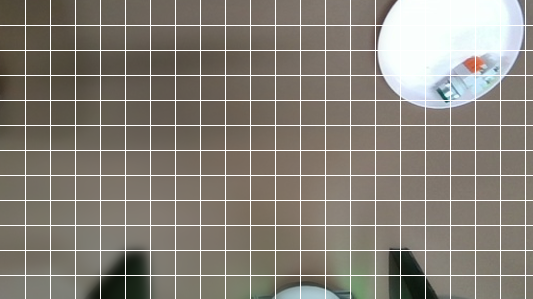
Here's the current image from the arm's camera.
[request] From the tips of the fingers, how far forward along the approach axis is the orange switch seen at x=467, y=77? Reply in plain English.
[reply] 36.9 cm along the approach axis.
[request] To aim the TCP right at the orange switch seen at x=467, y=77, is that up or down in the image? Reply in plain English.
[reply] Should be up.
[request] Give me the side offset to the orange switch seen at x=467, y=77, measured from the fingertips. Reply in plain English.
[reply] 23.7 cm to the right, roughly.
